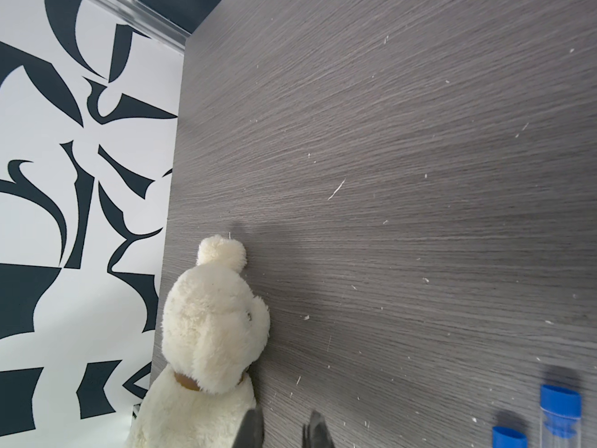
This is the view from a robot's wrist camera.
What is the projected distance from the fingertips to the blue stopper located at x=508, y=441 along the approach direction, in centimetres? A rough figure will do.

The blue stopper located at x=508, y=441 is 4 centimeters ahead.

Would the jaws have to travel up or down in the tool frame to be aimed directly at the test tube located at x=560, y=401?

In the gripper's frame, pointing straight at the test tube located at x=560, y=401 requires the gripper to move down.

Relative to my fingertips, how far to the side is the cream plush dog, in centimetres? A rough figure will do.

Estimate: 9 centimeters to the left.

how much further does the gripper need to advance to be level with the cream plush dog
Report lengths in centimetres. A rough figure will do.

14 centimeters along the approach axis.

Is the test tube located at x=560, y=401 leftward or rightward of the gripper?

Right.

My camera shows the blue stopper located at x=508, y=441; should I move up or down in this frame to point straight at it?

Shift down, then it points at the blue stopper located at x=508, y=441.

